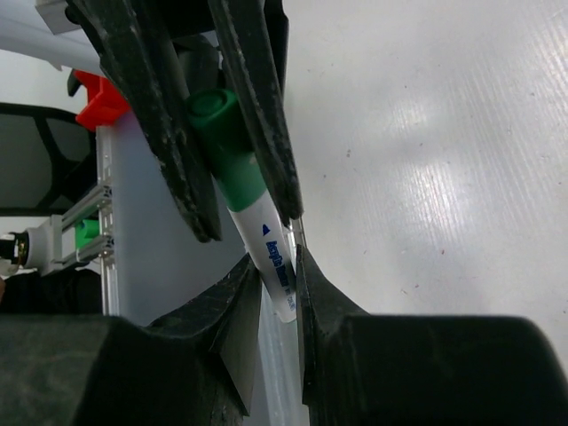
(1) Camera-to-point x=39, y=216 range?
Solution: 124.1 centimetres.
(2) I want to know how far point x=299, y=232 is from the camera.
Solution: 44.2 centimetres.
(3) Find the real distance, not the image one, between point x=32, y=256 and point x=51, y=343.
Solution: 108.0 centimetres.
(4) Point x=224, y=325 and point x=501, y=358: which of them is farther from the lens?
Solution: Point x=224, y=325.
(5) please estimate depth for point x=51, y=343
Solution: 3.3 centimetres.
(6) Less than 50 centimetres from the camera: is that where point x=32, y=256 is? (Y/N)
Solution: N.
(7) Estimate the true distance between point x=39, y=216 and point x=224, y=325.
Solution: 147.1 centimetres.
